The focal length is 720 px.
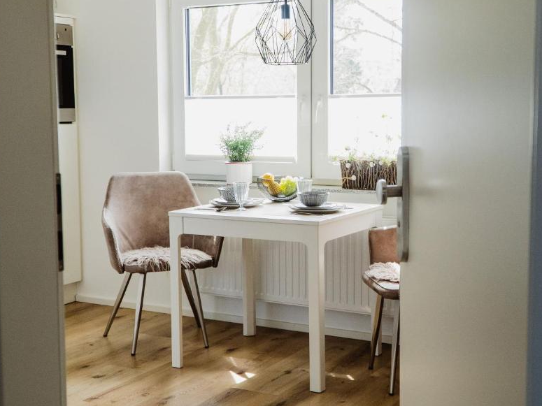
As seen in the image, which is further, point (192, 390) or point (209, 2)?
point (209, 2)

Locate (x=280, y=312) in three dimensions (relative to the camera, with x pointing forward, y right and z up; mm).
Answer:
(4298, 54, -657)

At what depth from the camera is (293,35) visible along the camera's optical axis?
13.0 feet

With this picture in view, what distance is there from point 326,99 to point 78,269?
2.06 metres

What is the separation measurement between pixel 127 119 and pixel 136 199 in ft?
2.47

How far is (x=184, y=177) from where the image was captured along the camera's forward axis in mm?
4174

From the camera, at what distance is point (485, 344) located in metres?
0.68

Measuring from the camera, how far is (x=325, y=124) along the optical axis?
13.7 ft

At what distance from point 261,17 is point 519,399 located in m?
3.92

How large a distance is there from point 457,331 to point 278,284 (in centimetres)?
343

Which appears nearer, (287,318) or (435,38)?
(435,38)

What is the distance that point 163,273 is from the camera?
4627 millimetres

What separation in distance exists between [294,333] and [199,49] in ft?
6.12

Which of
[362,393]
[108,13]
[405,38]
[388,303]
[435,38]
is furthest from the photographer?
[108,13]

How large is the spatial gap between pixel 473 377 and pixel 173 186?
3.53 m

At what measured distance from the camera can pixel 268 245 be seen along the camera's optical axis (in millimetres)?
4228

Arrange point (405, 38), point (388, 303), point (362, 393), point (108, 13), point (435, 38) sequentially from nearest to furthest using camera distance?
point (435, 38)
point (405, 38)
point (362, 393)
point (388, 303)
point (108, 13)

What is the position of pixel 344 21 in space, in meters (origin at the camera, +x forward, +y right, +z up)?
(4.04, 0.41, 1.03)

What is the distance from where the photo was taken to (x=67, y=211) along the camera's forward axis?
15.5 feet

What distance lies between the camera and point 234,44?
4415mm

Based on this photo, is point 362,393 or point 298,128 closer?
point 362,393

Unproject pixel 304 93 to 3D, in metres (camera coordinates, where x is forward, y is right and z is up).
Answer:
(4.20, 0.20, 0.64)

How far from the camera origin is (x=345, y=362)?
367 centimetres
